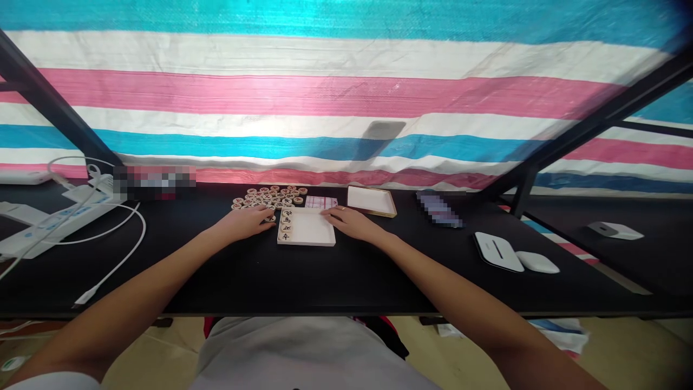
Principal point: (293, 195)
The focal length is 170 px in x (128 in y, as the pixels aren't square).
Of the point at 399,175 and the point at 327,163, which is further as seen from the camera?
the point at 399,175

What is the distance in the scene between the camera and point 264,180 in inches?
21.09

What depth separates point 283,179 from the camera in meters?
0.532

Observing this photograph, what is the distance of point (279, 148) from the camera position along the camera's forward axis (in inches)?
15.97

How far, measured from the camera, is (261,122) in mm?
335

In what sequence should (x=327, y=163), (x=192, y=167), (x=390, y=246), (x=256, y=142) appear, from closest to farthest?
(x=390, y=246), (x=256, y=142), (x=327, y=163), (x=192, y=167)

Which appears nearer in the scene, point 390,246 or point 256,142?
point 390,246

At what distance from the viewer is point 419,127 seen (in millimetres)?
381

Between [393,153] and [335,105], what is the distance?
0.754 feet

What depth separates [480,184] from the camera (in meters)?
0.545

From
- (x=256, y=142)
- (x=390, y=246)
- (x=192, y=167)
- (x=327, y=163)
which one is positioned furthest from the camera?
(x=192, y=167)

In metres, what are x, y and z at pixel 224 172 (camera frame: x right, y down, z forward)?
(-0.199, -0.089, 0.493)

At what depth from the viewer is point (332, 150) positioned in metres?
0.404

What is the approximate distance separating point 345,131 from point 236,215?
310mm

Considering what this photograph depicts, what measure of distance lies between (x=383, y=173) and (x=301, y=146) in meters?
0.262

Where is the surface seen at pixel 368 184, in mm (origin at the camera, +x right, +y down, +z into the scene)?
(229, -47, 531)

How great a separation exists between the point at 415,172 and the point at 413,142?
14.0cm

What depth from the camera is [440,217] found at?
45.0cm

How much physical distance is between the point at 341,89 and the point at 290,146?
0.164 m

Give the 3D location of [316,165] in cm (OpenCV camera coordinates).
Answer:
(5.7, -10.4, 44.4)

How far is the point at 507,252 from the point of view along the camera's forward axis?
14.74 inches

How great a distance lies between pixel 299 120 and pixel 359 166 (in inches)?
9.01
